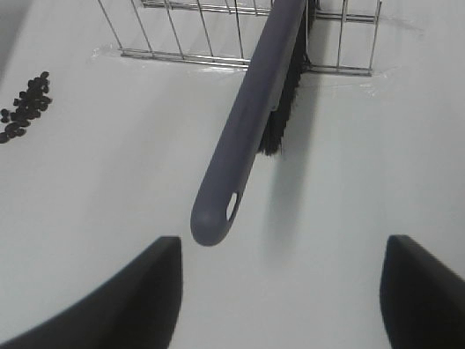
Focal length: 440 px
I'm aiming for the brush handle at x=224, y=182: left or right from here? left
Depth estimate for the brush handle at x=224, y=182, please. 308 mm
